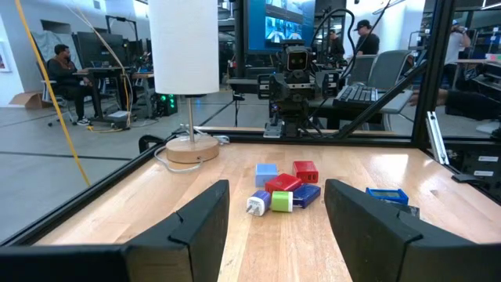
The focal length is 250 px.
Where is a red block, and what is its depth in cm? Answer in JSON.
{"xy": [284, 182], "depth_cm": 46.5}
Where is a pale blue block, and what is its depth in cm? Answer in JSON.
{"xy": [267, 171], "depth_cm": 51.5}
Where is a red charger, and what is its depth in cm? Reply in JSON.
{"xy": [305, 171], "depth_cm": 50.6}
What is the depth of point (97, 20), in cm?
482.7
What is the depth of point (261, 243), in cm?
35.6
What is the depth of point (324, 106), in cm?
99.8
